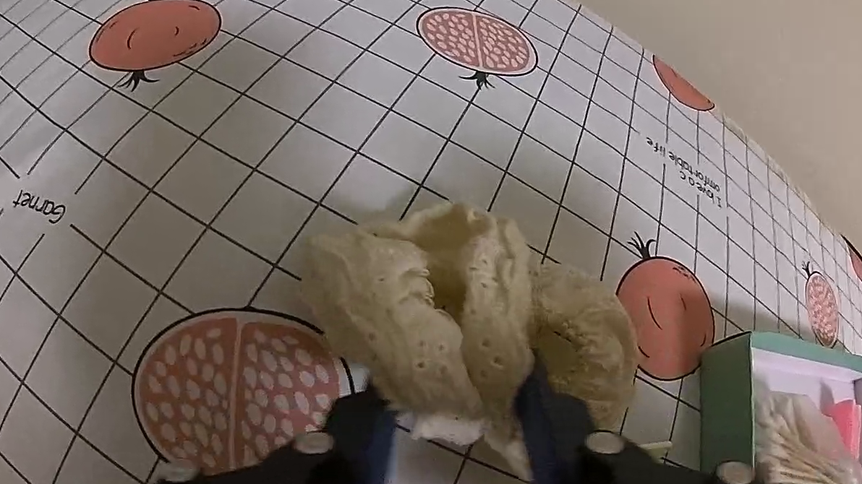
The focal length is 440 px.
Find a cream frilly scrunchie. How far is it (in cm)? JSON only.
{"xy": [440, 300], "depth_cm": 12.1}
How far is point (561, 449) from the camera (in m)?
0.080
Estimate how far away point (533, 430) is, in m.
0.094
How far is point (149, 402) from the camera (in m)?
0.109
